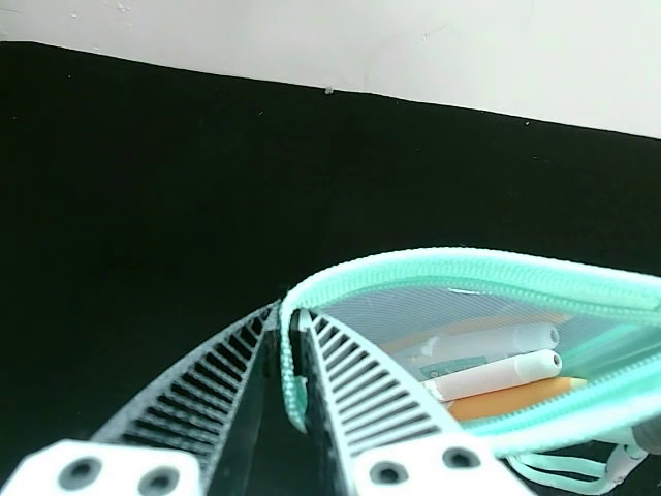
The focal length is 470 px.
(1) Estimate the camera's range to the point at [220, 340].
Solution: 11.6 cm.
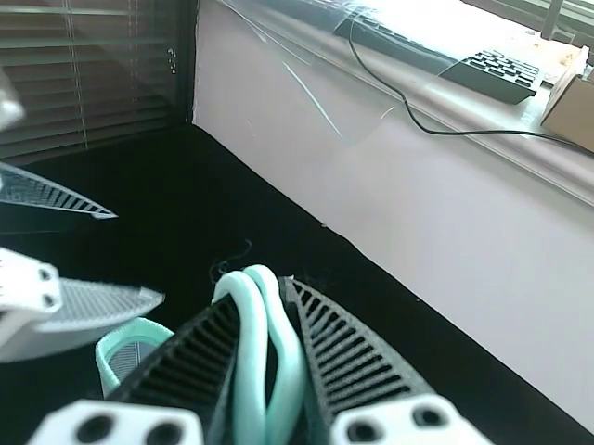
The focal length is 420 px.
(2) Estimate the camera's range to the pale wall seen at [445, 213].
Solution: 48.3 cm.
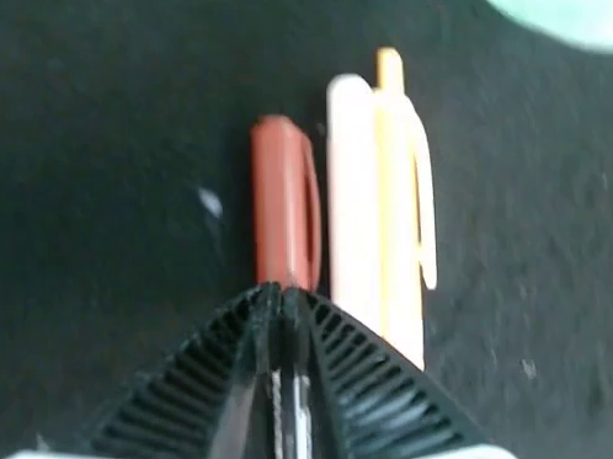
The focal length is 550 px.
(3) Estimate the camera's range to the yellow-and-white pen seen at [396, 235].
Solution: 14.8 cm.
